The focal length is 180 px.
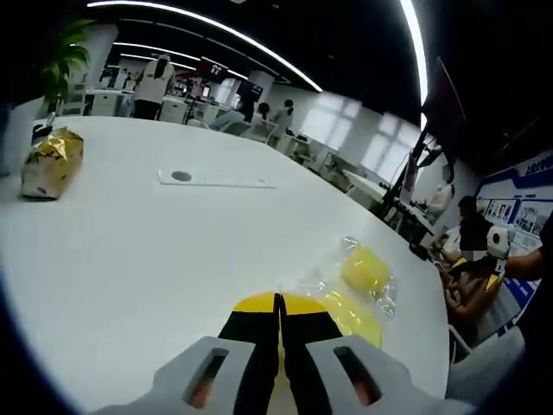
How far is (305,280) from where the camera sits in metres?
0.221

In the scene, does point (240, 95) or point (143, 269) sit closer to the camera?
point (143, 269)

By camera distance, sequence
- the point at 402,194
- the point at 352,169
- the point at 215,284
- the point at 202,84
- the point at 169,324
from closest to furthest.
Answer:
the point at 169,324 < the point at 215,284 < the point at 402,194 < the point at 202,84 < the point at 352,169

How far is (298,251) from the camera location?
0.274 metres

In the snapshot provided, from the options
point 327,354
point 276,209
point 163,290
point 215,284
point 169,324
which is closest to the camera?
point 327,354

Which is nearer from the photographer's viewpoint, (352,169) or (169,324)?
(169,324)

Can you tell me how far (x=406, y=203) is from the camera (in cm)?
85.1

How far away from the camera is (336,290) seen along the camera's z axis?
0.223m

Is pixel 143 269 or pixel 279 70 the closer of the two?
pixel 143 269

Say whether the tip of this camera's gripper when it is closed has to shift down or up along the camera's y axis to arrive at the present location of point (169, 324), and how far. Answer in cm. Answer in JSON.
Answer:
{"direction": "down", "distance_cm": 4.2}

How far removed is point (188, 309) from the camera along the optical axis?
4.88 inches

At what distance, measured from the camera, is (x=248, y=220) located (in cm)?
28.7

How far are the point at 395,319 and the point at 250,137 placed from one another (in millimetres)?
3011

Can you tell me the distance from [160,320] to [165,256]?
0.239 ft

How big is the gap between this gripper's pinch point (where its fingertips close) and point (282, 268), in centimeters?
10.4

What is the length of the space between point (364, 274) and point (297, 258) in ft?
0.327

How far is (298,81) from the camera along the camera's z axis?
4913 mm

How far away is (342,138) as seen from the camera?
459.8 cm

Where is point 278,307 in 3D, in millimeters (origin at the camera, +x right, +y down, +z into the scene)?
(-1, 53, 87)

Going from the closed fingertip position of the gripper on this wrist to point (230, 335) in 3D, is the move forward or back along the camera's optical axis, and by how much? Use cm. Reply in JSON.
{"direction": "back", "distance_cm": 6.3}

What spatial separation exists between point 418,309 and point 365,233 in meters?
0.271

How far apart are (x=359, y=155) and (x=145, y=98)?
15.478 feet

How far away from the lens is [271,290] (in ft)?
0.610

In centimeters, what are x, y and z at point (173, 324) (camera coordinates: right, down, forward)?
(-8.5, 9.2, 10.4)

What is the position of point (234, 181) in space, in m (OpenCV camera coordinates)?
(-0.102, -0.059, 0.401)

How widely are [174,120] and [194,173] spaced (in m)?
2.693

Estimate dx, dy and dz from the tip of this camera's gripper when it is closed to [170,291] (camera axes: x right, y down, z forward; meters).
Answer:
(-0.094, 0.024, 0.005)
